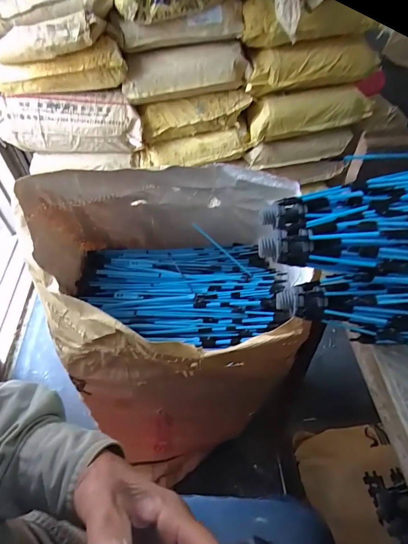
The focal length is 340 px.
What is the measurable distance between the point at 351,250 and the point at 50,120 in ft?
3.805

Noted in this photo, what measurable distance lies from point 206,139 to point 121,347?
40.82 inches

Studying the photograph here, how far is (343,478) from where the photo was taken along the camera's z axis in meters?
0.713

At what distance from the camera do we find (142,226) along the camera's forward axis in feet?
2.120

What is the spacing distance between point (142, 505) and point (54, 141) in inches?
48.04

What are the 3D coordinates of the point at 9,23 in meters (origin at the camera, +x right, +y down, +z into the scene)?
(-0.524, -0.670, 0.917)

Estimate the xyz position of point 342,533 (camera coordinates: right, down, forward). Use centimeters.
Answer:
(27.5, 52.1, 67.7)

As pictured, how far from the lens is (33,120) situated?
109.0 cm

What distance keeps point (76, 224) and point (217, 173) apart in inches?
10.34

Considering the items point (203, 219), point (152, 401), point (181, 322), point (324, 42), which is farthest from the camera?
point (324, 42)

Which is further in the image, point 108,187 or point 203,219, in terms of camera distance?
point 203,219

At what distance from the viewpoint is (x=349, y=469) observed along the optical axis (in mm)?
711

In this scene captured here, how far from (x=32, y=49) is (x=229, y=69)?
0.578m

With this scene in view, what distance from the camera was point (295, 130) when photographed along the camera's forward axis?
47.98 inches

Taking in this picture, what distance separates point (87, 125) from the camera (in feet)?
3.697

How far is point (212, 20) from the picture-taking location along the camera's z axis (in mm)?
1011

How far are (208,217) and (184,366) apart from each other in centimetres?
31.5

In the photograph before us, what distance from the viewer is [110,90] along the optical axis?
1.105 meters

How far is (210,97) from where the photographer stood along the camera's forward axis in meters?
1.161

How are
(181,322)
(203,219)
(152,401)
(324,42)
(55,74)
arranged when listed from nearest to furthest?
(181,322) → (152,401) → (203,219) → (55,74) → (324,42)

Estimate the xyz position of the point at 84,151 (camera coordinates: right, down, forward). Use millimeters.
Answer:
(-428, -433, 1217)

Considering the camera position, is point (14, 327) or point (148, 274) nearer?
point (148, 274)

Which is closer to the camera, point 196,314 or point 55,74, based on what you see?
point 196,314
